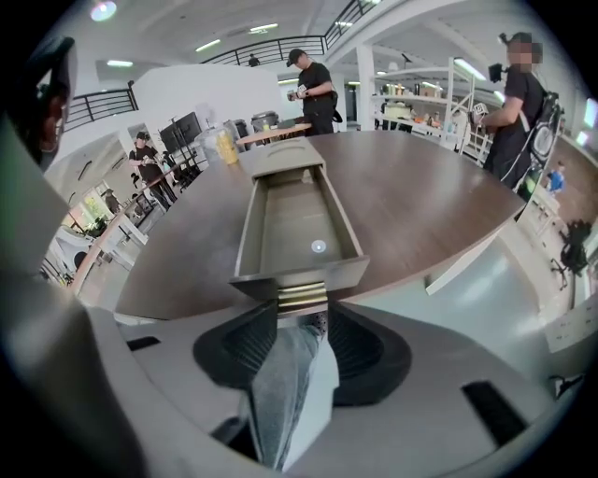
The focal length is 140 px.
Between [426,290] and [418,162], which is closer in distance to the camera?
[418,162]

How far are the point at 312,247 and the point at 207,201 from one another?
1.096 ft

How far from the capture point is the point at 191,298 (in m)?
0.155

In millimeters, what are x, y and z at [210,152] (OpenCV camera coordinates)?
(-1644, -1501, 2107)

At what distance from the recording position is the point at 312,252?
0.166 m

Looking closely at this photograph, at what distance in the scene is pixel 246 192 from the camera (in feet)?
1.068

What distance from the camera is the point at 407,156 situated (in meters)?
0.366

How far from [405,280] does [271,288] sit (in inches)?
6.26

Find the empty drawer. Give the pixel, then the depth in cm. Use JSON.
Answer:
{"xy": [293, 224], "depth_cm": 19.9}

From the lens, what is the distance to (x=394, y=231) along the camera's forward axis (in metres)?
0.181

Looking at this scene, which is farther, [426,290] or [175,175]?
[175,175]

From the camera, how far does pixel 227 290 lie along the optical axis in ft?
0.524

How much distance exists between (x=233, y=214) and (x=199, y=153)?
14.452ft

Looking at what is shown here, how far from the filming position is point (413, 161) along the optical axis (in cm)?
33.4

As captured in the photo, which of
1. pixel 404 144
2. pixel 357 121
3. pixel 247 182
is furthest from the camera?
pixel 357 121

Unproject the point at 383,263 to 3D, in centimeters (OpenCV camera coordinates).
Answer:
(10.0, 3.5, 15.5)

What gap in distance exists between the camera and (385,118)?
190.2 centimetres

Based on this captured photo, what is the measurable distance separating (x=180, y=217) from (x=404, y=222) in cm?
50.1
